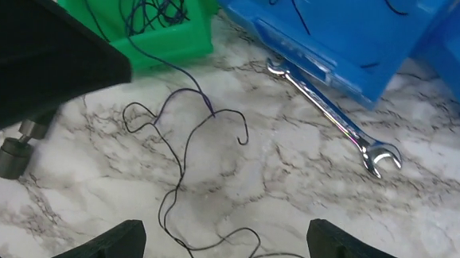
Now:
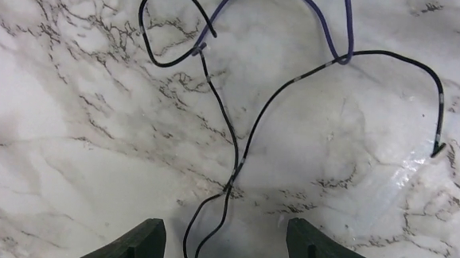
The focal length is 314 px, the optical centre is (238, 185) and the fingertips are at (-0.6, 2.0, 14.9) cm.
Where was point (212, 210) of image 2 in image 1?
[172, 198]
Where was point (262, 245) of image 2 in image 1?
[198, 212]
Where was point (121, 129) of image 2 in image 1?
[125, 167]
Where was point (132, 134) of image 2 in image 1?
[130, 169]
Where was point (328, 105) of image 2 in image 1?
[218, 137]
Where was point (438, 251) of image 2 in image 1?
[282, 197]
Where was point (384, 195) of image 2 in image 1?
[252, 175]
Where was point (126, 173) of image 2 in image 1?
[129, 189]
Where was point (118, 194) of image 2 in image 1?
[125, 201]
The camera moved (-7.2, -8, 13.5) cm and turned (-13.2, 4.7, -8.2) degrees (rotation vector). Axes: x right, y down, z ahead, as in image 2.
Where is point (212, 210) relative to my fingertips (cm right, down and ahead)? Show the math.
Match in image 1: (172, 198)
Lens distortion: small
Without the rotation = (172, 198) rotated by (13.2, -4.7, 8.2) degrees = (147, 113)
Parallax in y = 113 - 210 = -97 px
Pixels from centre = 113 - 185 = -72 px
Depth = (focal length * move down - pixels from centre * move ahead) / parallax = (314 * (-8) - (-72) * 13.5) / (-97) = (-2512 - (-972)) / (-97) = -1540 / (-97) = 15.9 cm
Right of the camera = (x - centre x) * depth / focal length = (212 - 238) * 15.9 / 314 = -1.3 cm
Down from the camera = (y - centre y) * depth / focal length = (210 - 185) * 15.9 / 314 = 1.3 cm
From the fingertips = (right, down, depth) - fingertips = (-1.3, 1.3, 15.9) - (-0.6, 2.0, 14.9) = (-0.7, -0.7, 1.0) cm
Is that point where the fingertips would close? maybe
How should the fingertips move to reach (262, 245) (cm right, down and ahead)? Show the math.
Match in image 1: (198, 212)
Lens distortion: small
Without the rotation = (198, 212) rotated by (13.2, -4.7, 8.2) degrees = (173, 131)
Parallax in y = 131 - 245 = -114 px
Pixels from centre = 131 - 185 = -54 px
Depth = (focal length * move down - pixels from centre * move ahead) / parallax = (314 * (-8) - (-54) * 13.5) / (-114) = (-2512 - (-729)) / (-114) = -1783 / (-114) = 15.6 cm
Right of the camera = (x - centre x) * depth / focal length = (262 - 238) * 15.6 / 314 = 1.2 cm
Down from the camera = (y - centre y) * depth / focal length = (245 - 185) * 15.6 / 314 = 3.0 cm
From the fingertips = (right, down, depth) - fingertips = (1.2, 3.0, 15.6) - (-0.6, 2.0, 14.9) = (1.8, 1.0, 0.7) cm
Is that point where the fingertips would close? maybe
